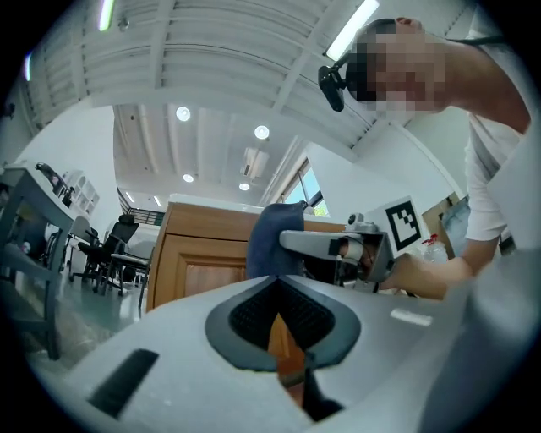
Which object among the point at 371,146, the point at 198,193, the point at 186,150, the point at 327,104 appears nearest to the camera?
the point at 327,104

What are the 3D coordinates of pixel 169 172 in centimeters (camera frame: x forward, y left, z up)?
(614.0, 620.5, 249.3)

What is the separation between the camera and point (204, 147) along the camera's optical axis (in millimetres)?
5194

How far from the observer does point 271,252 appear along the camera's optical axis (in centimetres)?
17.1

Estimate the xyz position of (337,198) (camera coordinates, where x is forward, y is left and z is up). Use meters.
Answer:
(2.894, -1.544, 0.401)

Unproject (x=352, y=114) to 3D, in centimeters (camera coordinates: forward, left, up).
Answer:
(175.8, -142.9, 183.9)

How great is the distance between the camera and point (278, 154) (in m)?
5.351

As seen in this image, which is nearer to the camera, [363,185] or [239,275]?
[239,275]

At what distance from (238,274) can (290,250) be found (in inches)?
4.95

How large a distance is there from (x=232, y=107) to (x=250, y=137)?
13.004 feet

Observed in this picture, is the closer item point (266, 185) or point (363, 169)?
point (363, 169)

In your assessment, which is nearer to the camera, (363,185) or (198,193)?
(363,185)

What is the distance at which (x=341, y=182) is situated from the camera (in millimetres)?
2829

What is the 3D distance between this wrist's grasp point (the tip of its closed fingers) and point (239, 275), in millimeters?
156

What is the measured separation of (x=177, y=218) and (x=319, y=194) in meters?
4.011

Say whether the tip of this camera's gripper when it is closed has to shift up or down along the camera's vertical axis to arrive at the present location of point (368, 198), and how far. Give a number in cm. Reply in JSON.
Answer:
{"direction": "up", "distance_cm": 37.6}

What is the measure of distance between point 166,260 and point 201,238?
0.250 ft

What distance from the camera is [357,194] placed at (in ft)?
7.894

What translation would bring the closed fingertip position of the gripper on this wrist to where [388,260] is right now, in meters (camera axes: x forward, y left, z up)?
(0.009, -0.131, -0.002)

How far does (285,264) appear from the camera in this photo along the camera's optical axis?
170 mm

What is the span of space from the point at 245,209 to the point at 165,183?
8.785 metres

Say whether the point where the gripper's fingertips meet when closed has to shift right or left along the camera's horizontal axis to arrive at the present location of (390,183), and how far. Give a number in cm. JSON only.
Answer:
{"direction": "right", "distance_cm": 203.1}

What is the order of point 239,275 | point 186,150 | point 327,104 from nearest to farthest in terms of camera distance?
point 239,275 → point 327,104 → point 186,150

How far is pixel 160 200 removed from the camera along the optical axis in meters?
6.116

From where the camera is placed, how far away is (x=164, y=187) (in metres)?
6.057

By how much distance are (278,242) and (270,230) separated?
2.0 centimetres

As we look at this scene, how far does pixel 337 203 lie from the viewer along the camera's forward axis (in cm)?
287.7
